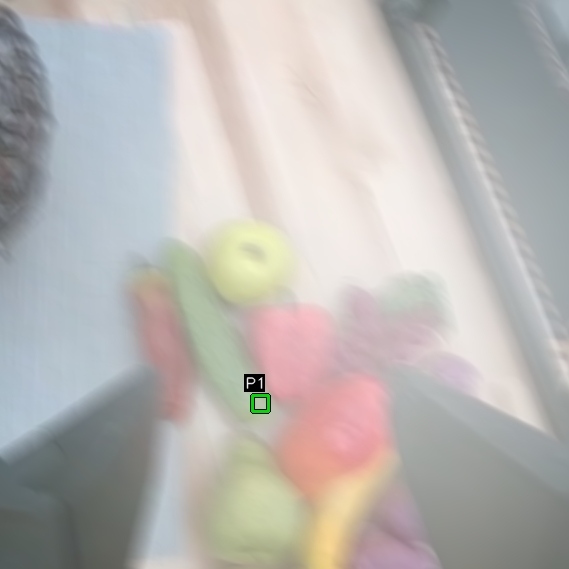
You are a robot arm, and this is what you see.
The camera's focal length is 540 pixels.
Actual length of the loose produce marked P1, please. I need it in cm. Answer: 16.4 cm.
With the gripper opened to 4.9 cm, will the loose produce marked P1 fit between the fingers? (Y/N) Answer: Y.
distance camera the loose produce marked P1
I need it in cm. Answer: 42.3 cm.
